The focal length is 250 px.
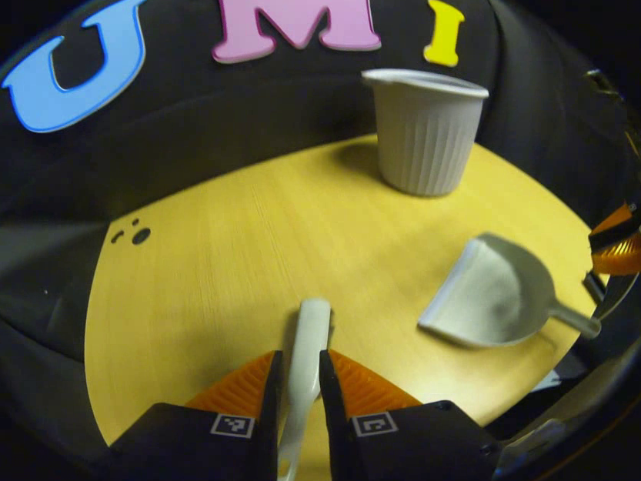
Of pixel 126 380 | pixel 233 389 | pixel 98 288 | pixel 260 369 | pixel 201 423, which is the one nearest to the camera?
pixel 201 423

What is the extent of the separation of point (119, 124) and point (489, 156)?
3.244 ft

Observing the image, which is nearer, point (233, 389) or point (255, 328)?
point (233, 389)

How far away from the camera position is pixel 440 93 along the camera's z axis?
258 mm

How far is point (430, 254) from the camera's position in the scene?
393 millimetres

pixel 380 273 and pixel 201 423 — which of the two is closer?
pixel 201 423

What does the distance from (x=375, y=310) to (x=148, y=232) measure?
52.6 cm

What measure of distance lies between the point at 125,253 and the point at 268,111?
0.480 meters

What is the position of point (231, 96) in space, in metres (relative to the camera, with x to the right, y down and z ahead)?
(-0.155, -0.303, 0.359)

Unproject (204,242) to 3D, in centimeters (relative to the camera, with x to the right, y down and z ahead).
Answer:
(-22.9, 0.3, 44.8)

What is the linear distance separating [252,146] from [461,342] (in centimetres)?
55.2

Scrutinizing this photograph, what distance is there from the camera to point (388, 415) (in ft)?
0.209

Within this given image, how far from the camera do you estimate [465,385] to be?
235 mm

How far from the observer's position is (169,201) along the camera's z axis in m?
0.564

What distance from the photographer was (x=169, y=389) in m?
0.246

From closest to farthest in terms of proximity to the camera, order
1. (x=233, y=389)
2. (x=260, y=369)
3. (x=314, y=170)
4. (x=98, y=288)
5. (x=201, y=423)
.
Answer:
(x=201, y=423) < (x=233, y=389) < (x=260, y=369) < (x=98, y=288) < (x=314, y=170)

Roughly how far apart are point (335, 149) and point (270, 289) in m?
0.501

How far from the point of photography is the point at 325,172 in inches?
22.92

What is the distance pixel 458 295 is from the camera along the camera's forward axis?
327mm

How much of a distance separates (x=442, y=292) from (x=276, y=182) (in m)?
0.447

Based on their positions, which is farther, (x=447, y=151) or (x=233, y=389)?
(x=447, y=151)

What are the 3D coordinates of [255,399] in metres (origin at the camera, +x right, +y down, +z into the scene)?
(-0.024, 0.074, 0.078)

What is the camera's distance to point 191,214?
0.512 m
